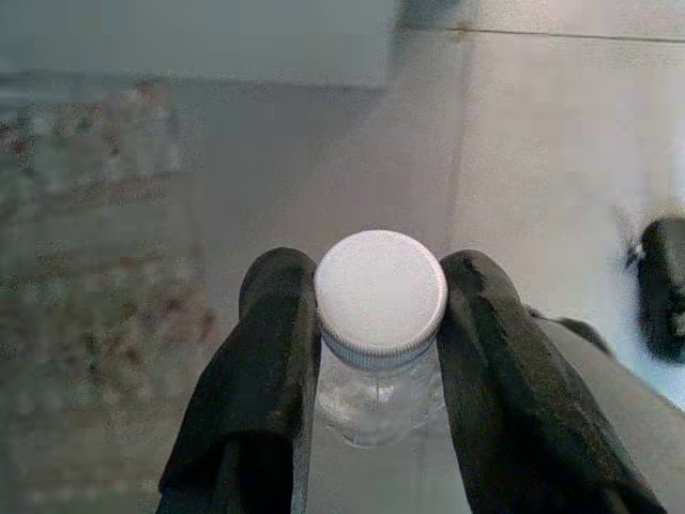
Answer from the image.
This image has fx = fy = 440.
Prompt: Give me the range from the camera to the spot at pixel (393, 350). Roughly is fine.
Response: It's 3in away.

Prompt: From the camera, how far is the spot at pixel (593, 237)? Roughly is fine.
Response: Somewhere near 24in.

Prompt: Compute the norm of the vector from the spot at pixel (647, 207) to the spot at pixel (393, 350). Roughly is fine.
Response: About 26in, straight-line.

